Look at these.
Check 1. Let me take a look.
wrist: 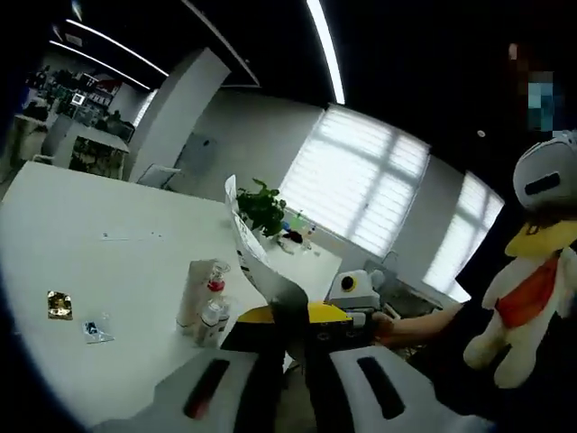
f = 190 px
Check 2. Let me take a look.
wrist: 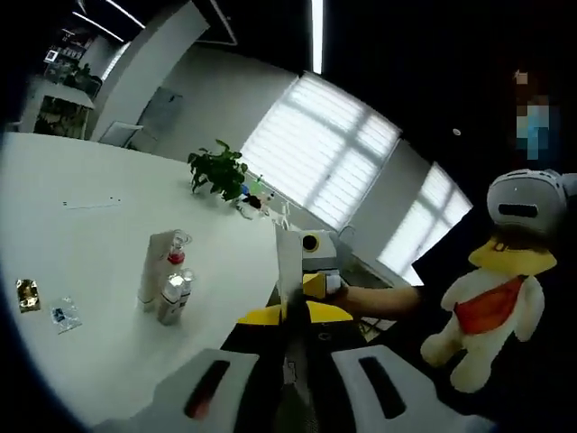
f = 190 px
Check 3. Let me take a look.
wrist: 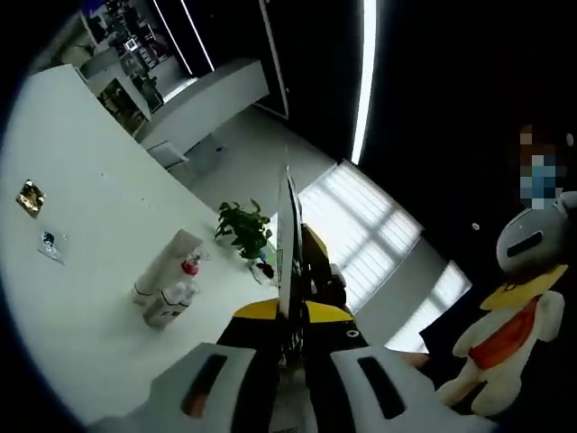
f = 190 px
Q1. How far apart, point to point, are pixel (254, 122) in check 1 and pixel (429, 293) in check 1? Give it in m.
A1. Straight line: 3.89 m.

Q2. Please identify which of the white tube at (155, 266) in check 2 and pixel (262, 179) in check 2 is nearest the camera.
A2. Going with the white tube at (155, 266) in check 2.

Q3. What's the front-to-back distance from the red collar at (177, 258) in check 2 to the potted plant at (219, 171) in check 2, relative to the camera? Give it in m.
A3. Approximately 0.66 m.

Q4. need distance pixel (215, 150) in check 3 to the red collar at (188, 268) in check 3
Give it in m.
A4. 3.57 m

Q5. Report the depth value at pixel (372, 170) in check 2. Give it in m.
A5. About 2.51 m.

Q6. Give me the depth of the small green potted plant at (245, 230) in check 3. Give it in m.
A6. Maybe 1.04 m.

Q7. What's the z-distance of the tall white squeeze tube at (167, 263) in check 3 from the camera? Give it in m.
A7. I'd estimate 0.25 m.

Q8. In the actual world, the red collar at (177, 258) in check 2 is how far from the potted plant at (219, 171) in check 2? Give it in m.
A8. Estimated: 0.76 m.

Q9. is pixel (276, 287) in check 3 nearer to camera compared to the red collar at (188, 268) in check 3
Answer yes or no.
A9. no

